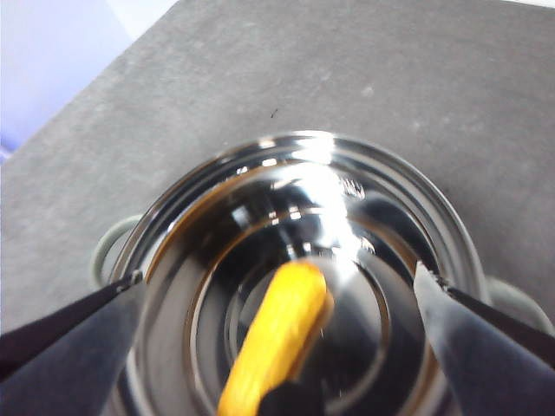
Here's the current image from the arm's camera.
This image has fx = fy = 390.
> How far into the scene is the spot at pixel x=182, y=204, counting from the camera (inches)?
11.6in
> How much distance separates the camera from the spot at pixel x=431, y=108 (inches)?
17.4in
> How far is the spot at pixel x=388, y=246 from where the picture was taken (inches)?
11.6in
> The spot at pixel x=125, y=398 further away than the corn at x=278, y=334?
No
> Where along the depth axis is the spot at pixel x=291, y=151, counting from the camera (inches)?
11.4in
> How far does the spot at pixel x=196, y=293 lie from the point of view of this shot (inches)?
12.4in
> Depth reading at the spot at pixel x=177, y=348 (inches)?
11.5in
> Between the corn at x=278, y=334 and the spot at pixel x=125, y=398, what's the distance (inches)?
4.0in
